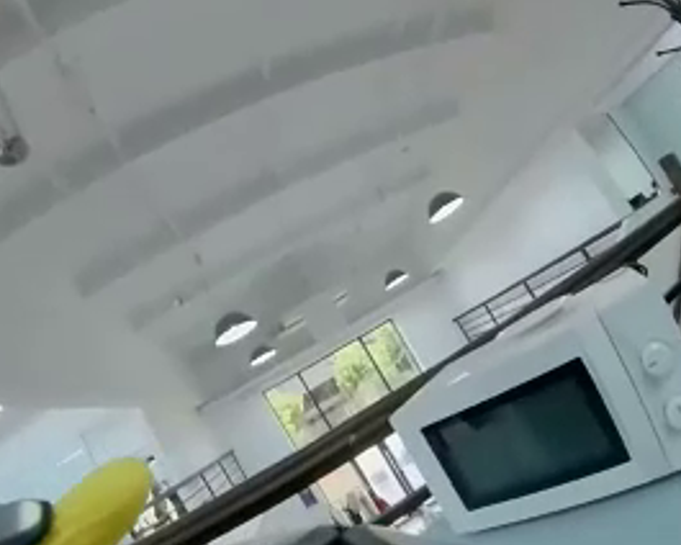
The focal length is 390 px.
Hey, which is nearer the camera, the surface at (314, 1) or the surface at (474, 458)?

The surface at (474, 458)

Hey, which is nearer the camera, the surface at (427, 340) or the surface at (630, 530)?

The surface at (630, 530)

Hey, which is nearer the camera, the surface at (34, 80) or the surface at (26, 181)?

The surface at (34, 80)

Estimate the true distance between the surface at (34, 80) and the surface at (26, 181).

0.93 m

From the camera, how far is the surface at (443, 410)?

0.54 m

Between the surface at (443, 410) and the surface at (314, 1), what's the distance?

3.30 m

